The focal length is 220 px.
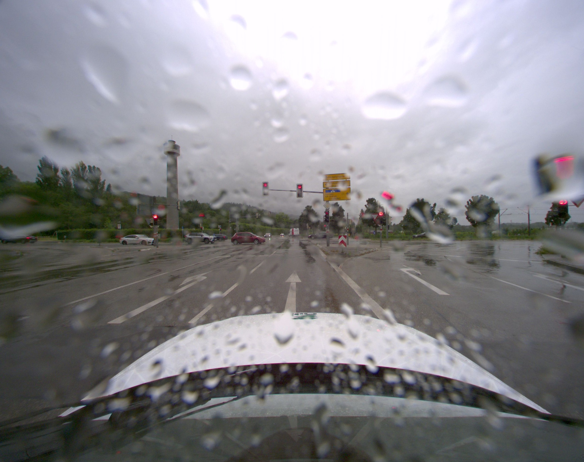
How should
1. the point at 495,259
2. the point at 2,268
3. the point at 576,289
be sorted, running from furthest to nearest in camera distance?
the point at 2,268 → the point at 495,259 → the point at 576,289

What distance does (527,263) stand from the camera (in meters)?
10.7

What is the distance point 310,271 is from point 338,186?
14544 mm

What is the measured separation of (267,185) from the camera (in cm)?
2126

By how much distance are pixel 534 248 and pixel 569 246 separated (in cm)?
207

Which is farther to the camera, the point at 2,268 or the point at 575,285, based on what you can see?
the point at 2,268

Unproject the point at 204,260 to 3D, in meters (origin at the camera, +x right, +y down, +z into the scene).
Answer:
(-4.82, 1.61, 11.51)

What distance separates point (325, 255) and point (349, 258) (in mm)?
2126

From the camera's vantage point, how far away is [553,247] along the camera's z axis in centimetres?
1507

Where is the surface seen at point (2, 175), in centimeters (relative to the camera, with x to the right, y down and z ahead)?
(-3046, -555, 2266)

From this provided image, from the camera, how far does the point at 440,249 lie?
57.8 feet

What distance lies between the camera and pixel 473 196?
4799cm

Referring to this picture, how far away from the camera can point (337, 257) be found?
13.9m

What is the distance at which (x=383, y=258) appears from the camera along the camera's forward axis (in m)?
12.6

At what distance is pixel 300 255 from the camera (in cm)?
1406

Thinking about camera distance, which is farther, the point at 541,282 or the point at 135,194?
the point at 135,194

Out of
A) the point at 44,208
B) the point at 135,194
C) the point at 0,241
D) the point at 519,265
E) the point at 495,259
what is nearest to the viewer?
the point at 519,265

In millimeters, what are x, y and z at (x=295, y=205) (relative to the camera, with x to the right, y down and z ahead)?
(-101, -2348, 21522)

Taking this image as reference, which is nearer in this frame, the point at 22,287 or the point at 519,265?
the point at 22,287

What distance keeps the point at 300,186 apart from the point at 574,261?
17.7 meters

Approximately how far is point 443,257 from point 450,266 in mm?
3796

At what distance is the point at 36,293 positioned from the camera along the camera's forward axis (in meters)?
5.92

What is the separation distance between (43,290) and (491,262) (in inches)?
686
